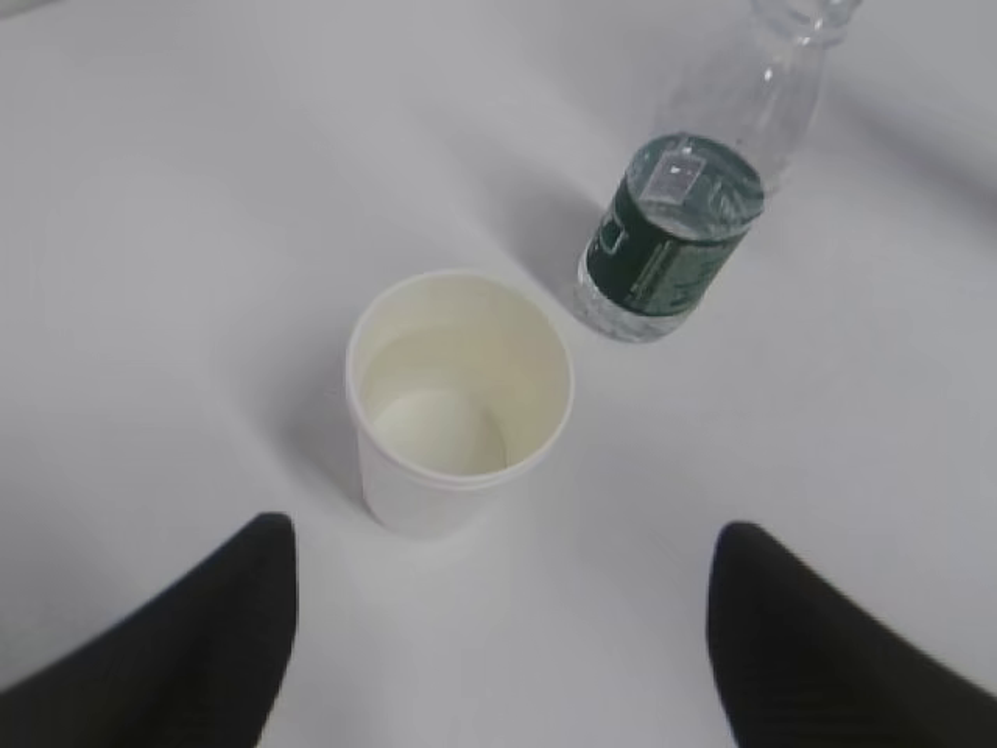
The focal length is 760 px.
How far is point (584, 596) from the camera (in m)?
0.290
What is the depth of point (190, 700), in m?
0.081
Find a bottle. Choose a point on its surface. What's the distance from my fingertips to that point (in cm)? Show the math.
Where the fingertips would meet: pixel (512, 549), depth ≈ 12.0 cm
Bottle: pixel (697, 186), depth ≈ 29.5 cm
Forward = object depth − fingertip depth = 29.5 − 12.0 = 17.5 cm
Right of the fingertips ≈ 7.4 cm
Down from the fingertips ≈ -9.4 cm
Straight-line distance = √(forward² + right² + down²) = √(17.5² + 7.4² + (-9.4)²) = 21.2 cm
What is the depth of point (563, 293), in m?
0.366
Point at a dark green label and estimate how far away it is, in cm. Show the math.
Pixel: (648, 271)
Edges: (598, 227), (709, 283)
Size in pixels = √((709 − 598)² + (283 − 227)²) = 124 px
Real size ≈ 5.3 cm
Distance from the camera = focal length × real size / size in pixels = 760 × 5.3 / 124 = 32.5 cm
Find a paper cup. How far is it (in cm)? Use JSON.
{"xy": [458, 366], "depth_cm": 27.4}
